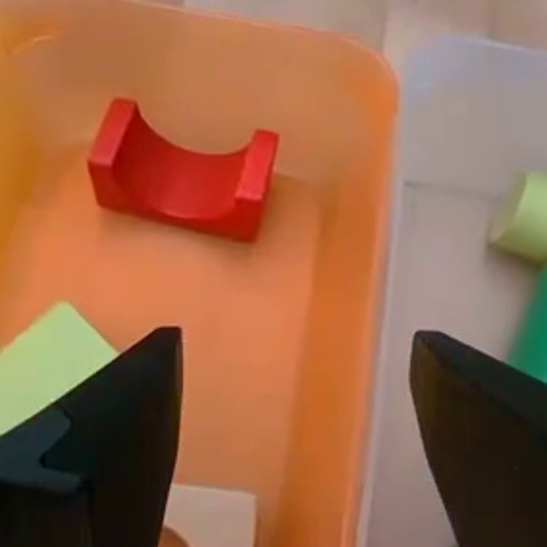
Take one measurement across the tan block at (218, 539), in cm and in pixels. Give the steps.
Actual span ≈ 1.9 cm
Endpoints: (179, 536), (253, 542)
Span in the image = √((253 − 179)² + (542 − 536)²) = 74 px
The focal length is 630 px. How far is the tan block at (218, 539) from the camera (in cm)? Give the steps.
Distance = focal length × actual span ÷ span in the image = 630 × 1.9 ÷ 74 = 16.2 cm
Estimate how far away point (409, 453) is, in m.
0.198
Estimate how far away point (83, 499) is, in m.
0.058
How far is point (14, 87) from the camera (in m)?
0.210
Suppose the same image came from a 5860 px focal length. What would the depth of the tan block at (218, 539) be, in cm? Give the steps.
Distance = focal length × actual span ÷ span in the image = 5860 × 1.9 ÷ 74 = 150.5 cm
